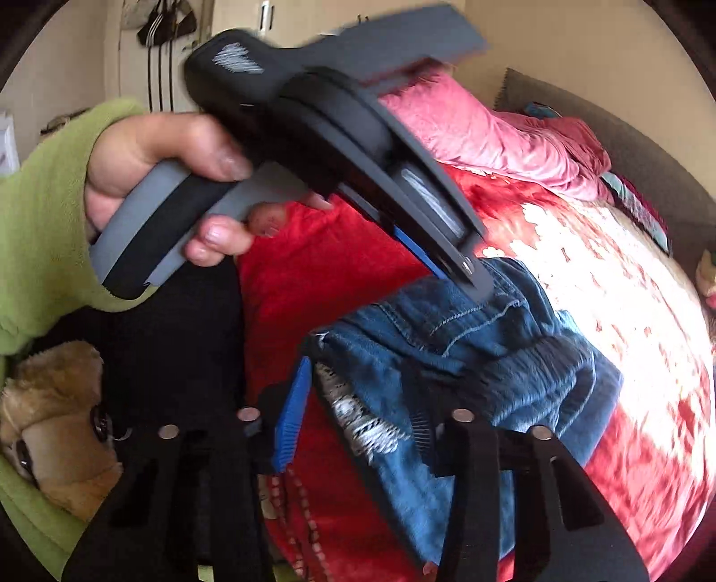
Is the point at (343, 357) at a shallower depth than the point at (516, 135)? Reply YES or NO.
YES

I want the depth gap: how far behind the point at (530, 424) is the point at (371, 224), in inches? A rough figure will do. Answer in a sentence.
From the camera, the point at (371, 224) is more distant than the point at (530, 424) by 7 inches.

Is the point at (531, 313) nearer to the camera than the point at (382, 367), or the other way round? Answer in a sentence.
Between the point at (382, 367) and the point at (531, 313), the one more in the foreground is the point at (382, 367).

